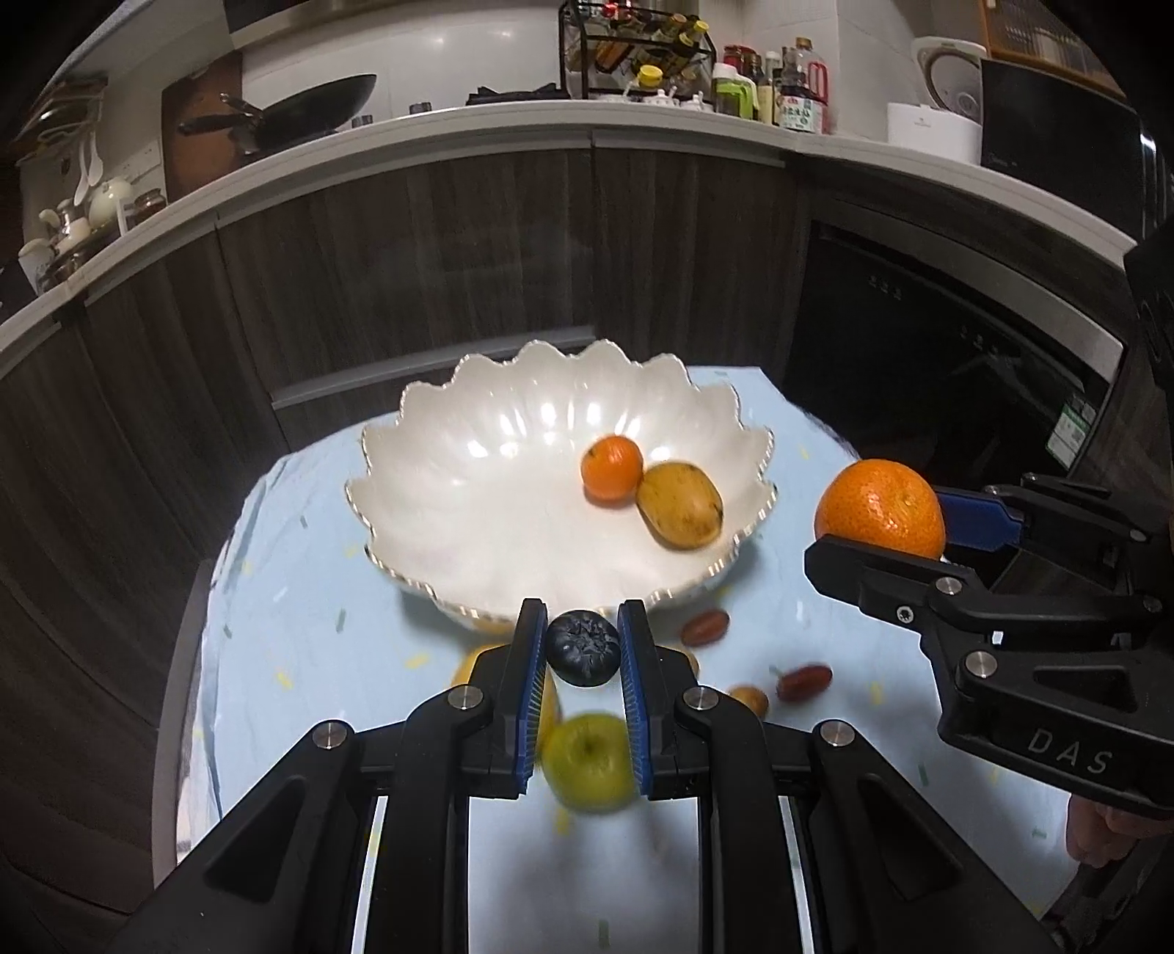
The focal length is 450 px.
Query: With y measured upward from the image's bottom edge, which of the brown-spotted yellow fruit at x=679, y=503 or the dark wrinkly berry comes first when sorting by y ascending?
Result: The dark wrinkly berry
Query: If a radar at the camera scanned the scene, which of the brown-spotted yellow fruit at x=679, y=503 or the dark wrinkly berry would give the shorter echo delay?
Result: The dark wrinkly berry
